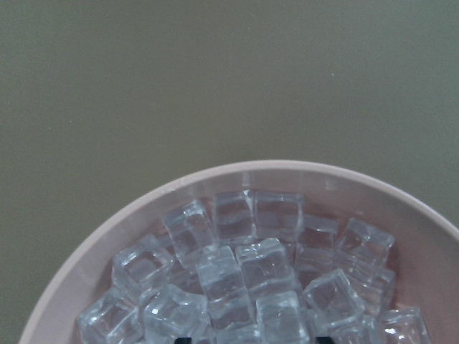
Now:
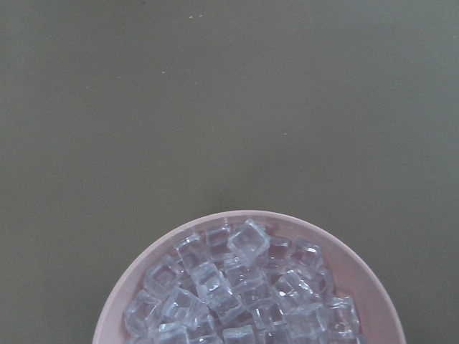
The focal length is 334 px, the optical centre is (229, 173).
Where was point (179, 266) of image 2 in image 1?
[168, 253]
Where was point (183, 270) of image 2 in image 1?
[174, 259]
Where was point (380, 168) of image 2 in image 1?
out of view
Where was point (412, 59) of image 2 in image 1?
out of view
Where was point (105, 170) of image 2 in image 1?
[75, 115]
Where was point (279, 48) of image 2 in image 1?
out of view
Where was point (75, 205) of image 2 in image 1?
[32, 161]
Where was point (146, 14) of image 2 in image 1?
out of view
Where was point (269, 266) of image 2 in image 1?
[302, 259]
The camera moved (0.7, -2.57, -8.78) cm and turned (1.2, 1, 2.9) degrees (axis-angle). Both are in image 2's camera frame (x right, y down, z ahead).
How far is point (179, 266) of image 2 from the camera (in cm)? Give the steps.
Match in image 1: (168, 253)
Lens distortion: small
With the camera's turn undone = (168, 253) rotated by (-1.2, -1, -2.9) degrees = (166, 264)
Parallax in x = 166 - 179 = -13 px
Pixels from centre = 166 - 229 = -63 px
Depth = (focal length · move right - pixels from centre · move ahead) / parallax = (334 · 0.7 - (-63) · (-8.78)) / (-13) = (233.8 - 553.14) / (-13) = -319.34 / (-13) = 24.6 cm
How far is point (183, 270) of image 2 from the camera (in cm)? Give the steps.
Match in image 1: (174, 259)
Lens distortion: small
With the camera's turn undone = (174, 259) rotated by (-1.2, -1, -2.9) degrees = (172, 270)
Parallax in x = 172 - 183 = -11 px
Pixels from centre = 172 - 229 = -57 px
Depth = (focal length · move right - pixels from centre · move ahead) / parallax = (334 · 0.7 - (-57) · (-8.78)) / (-11) = (233.8 - 500.46) / (-11) = -266.66 / (-11) = 24.2 cm
